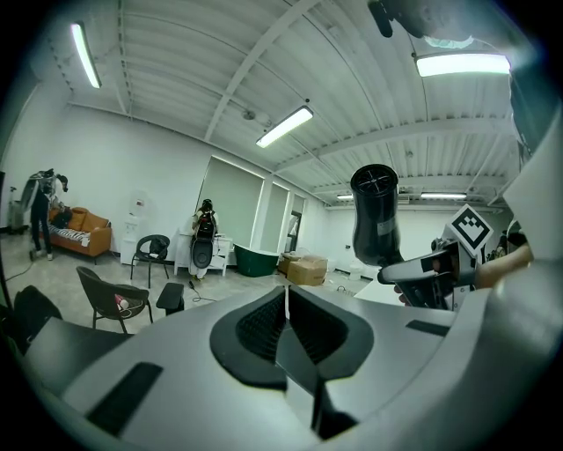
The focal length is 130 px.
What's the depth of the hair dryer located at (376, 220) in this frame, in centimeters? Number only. 12.9
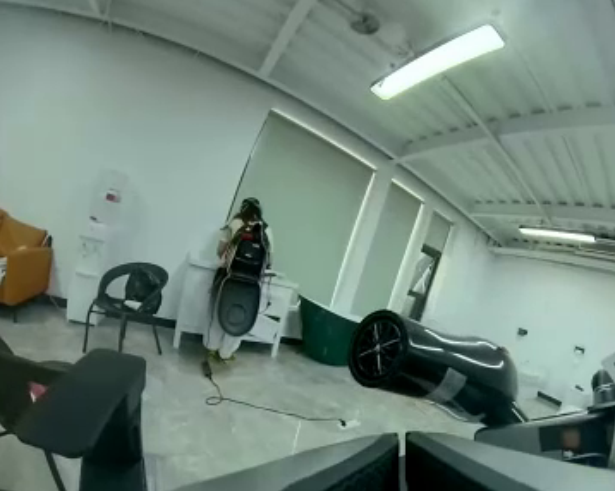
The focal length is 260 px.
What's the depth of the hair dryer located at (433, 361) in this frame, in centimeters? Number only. 11.4
